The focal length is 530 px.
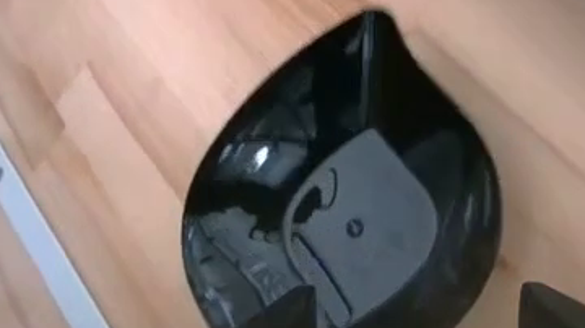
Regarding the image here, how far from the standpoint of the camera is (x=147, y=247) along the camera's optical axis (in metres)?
0.20

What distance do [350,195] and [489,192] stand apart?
0.122 feet

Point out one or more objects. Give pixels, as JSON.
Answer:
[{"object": "teardrop plate", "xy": [343, 271]}]

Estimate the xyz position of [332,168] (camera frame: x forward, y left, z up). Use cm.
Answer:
(14.1, -1.1, -0.1)

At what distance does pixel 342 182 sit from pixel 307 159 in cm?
1.2

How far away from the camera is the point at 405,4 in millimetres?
155

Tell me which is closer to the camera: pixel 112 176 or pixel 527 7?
pixel 527 7

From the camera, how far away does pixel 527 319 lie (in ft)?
0.31

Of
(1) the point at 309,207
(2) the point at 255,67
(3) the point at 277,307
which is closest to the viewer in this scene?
(3) the point at 277,307

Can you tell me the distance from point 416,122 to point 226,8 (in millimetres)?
94

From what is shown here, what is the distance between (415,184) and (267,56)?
0.08 m

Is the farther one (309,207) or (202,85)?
(202,85)

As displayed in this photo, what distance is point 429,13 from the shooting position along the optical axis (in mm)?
150

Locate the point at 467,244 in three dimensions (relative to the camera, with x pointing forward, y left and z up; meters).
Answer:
(0.116, -0.040, -0.018)

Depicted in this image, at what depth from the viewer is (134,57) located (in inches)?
8.47

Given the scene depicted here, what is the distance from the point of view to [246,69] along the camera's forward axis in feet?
0.60

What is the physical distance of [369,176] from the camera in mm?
135

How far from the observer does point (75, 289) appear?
0.691 feet
